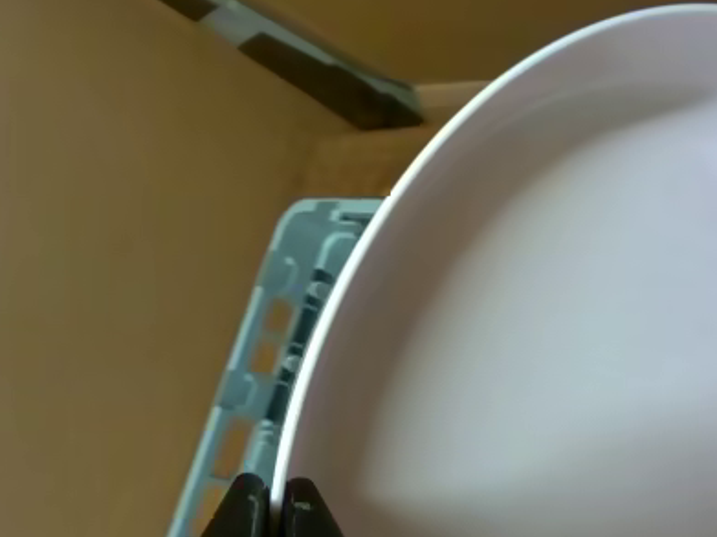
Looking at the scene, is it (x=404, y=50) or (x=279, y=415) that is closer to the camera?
(x=279, y=415)

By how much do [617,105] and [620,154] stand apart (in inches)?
0.39

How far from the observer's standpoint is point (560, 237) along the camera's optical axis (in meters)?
0.122

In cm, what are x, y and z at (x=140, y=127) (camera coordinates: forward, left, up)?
(54.5, 20.6, 13.4)

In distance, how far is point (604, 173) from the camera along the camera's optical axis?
127 mm

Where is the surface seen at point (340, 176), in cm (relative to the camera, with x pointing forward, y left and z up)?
(60.4, 2.0, 9.1)

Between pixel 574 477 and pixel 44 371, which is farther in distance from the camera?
pixel 44 371

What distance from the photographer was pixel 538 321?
0.388 feet

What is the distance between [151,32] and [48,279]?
25.0 centimetres

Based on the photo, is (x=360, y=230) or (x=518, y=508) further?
(x=360, y=230)

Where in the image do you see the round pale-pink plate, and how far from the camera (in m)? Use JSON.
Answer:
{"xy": [604, 328], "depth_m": 0.124}

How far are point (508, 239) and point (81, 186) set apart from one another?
19.31 inches

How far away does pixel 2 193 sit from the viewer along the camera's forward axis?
0.475 metres

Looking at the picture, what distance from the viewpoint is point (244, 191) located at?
617 mm

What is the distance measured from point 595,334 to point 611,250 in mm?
17

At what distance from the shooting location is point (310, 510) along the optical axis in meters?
0.077

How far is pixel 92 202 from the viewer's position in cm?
52.1

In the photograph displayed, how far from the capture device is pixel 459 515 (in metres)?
0.108
